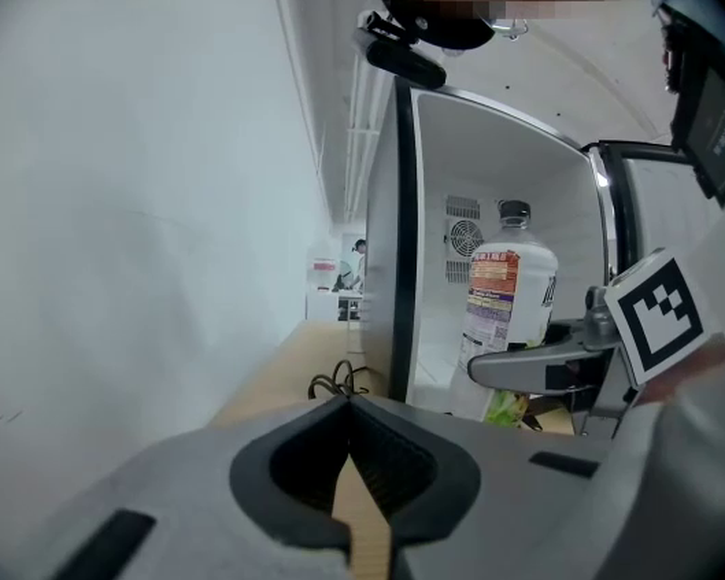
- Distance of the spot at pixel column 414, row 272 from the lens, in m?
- Approximately 0.214 m
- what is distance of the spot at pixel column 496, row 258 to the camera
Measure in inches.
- Approximately 6.5 in
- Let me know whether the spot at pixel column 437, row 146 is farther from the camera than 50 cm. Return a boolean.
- False
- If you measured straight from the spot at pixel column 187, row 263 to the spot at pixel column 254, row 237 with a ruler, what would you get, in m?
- Approximately 0.364 m
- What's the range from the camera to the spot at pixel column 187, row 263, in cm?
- Approximately 34.0 cm
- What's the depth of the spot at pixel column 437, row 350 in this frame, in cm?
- Approximately 43.9 cm
